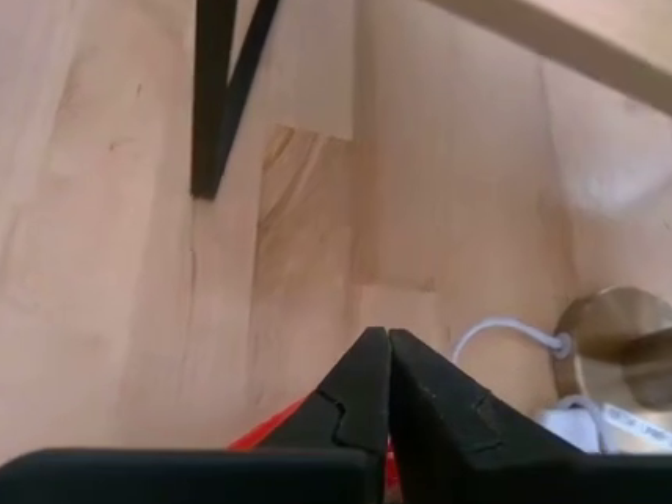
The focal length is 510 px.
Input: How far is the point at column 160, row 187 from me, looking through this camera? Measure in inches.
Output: 9.1in.
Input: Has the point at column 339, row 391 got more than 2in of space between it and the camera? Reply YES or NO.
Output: YES.
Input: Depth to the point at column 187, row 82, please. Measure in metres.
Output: 0.257m.
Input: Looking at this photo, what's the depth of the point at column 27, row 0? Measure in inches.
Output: 9.6in.
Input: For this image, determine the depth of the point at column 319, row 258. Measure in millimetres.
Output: 244mm.
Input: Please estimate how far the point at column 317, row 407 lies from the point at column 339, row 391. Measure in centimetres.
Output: 0.6cm.
